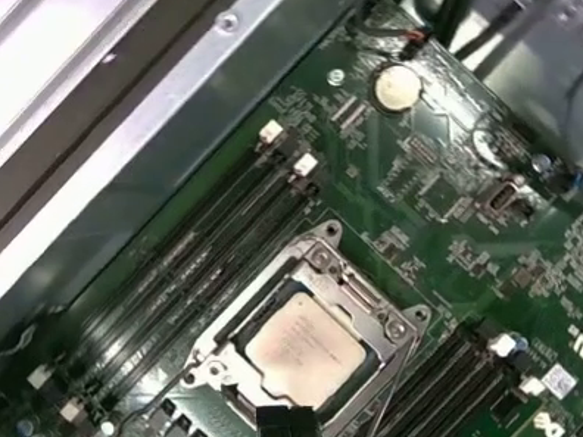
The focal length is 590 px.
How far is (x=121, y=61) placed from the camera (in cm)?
11.5

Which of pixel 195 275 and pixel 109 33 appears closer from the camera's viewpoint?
pixel 195 275

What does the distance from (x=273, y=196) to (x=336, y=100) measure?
5.3 centimetres

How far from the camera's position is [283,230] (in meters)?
0.266

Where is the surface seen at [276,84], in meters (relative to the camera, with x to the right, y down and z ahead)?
(-0.007, -0.061, 0.265)

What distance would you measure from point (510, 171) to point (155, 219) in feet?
0.535

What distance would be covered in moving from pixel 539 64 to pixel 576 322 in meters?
0.122

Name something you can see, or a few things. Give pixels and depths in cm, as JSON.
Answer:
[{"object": "cpu", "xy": [305, 349], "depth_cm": 26.1}]

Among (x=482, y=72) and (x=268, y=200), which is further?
(x=482, y=72)

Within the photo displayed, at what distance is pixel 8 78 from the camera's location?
284 millimetres

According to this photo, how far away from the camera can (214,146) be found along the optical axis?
262 millimetres

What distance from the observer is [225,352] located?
0.852ft

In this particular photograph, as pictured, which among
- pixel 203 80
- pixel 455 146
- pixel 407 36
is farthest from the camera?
pixel 455 146

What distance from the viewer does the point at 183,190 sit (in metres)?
0.264

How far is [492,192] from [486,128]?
29mm

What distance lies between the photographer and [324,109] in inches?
10.52

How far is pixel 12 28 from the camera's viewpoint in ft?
0.927

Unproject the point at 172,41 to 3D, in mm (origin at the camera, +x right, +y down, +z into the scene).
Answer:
(-24, -36, 116)
